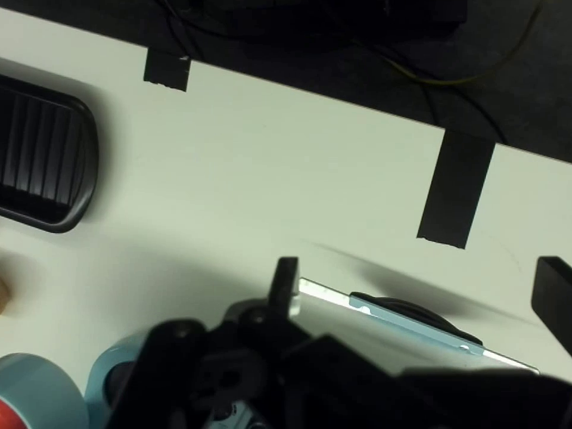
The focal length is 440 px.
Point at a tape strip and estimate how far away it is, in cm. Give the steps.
Position in the image: (457, 188)
Edges: (442, 243), (471, 135)
Apparent size = √((471 − 442)² + (243 − 135)²) = 112 px
Actual size ≈ 11.2 cm
Distance = focal length × actual size ÷ apparent size = 440 × 11.2 ÷ 112 = 44.0 cm
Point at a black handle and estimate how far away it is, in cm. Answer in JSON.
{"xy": [418, 310], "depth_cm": 46.0}
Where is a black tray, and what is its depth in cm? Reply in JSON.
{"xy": [36, 145], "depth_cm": 49.6}
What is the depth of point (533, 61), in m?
1.12
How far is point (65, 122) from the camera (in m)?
0.48
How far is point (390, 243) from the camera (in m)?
0.46
